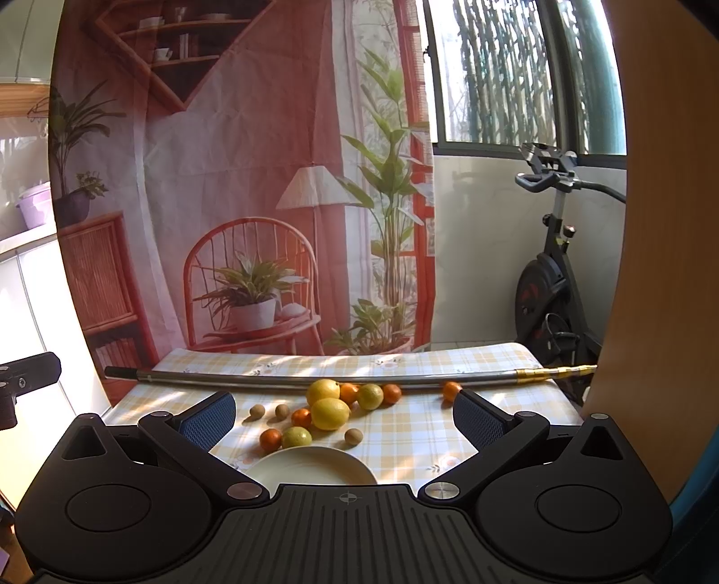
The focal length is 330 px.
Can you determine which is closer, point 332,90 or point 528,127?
point 332,90

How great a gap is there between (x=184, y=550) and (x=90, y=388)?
168.8cm

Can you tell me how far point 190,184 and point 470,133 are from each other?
1.390 m

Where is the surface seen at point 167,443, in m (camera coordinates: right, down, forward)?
(-0.044, 0.032, 0.071)

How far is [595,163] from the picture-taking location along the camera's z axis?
1149 millimetres

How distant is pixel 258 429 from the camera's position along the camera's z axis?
550mm

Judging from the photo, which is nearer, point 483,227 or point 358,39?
point 358,39

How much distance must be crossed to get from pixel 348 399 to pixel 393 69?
1.052 m

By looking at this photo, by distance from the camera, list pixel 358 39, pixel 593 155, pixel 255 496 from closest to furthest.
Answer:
pixel 255 496, pixel 358 39, pixel 593 155

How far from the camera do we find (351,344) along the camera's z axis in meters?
1.196

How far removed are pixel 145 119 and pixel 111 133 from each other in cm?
9.8

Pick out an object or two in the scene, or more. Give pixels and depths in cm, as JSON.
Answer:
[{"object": "cream plate", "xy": [310, 465], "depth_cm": 45.8}, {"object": "yellow checked tablecloth", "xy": [417, 431], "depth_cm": 52.1}, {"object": "long metal pole", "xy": [299, 380], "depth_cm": 64.2}, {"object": "exercise bike", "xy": [552, 279], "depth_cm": 113.7}, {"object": "printed backdrop", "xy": [252, 179], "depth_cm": 84.3}]

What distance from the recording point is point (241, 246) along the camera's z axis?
891mm

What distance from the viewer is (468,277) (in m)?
1.599

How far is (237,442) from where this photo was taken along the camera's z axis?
0.517 metres

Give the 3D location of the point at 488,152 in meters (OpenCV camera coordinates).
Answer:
(0.712, -0.802, 1.417)

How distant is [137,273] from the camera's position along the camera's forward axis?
0.769 meters

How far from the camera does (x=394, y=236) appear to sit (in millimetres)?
1130
